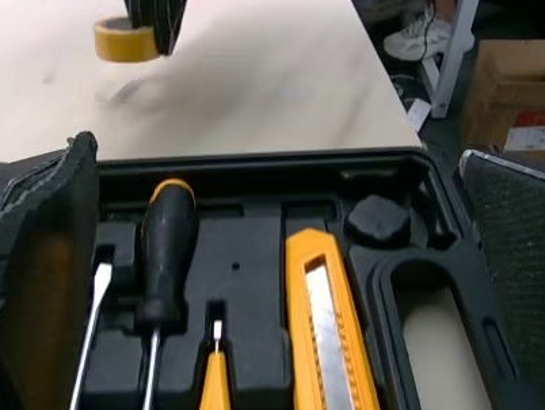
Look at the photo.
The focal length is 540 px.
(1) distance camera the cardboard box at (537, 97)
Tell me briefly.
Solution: Somewhere near 1.21 meters.
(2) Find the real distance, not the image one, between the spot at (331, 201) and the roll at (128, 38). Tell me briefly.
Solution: The distance is about 0.16 meters.
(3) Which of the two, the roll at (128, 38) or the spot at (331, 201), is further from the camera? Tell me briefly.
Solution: It's the roll at (128, 38).
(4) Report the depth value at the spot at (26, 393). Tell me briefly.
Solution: It's 0.06 meters away.
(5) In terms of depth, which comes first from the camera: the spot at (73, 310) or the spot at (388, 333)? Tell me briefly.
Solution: That's the spot at (73, 310).
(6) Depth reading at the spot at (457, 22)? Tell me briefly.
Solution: I'd say 1.36 meters.
